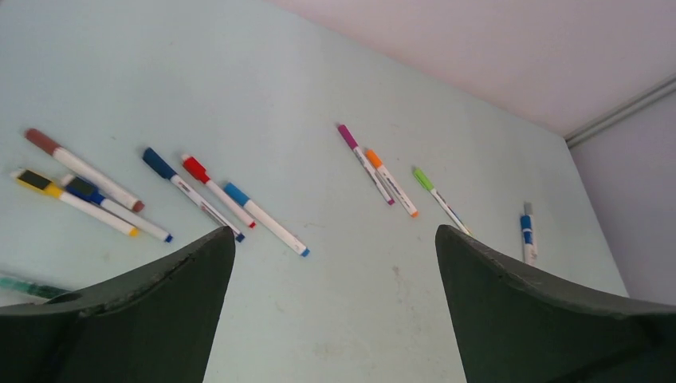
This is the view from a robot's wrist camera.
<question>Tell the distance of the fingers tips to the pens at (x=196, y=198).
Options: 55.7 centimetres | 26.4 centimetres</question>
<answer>26.4 centimetres</answer>
